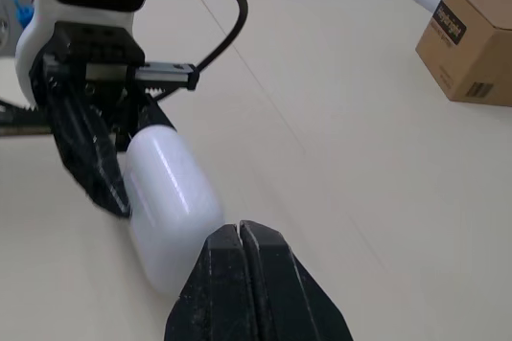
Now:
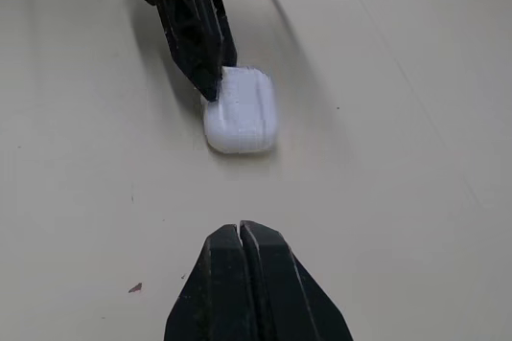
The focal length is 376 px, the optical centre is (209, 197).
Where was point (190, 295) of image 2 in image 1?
on the gripper
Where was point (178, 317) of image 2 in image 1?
on the gripper
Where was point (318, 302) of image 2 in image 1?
on the gripper
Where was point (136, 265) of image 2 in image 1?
out of view
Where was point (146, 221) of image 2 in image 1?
out of view
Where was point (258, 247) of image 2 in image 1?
on the gripper
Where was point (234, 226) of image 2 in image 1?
on the gripper
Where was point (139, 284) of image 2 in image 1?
out of view
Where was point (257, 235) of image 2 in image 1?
on the gripper
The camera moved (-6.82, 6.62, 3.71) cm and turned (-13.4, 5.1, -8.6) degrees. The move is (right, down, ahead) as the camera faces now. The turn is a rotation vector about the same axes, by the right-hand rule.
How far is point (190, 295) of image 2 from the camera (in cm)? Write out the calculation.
In image 1: it moves with the camera, so can't triangulate
Estimated depth: about 6.9 cm
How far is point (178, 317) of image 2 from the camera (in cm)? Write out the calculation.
In image 1: it moves with the camera, so can't triangulate
Estimated depth: about 6.5 cm
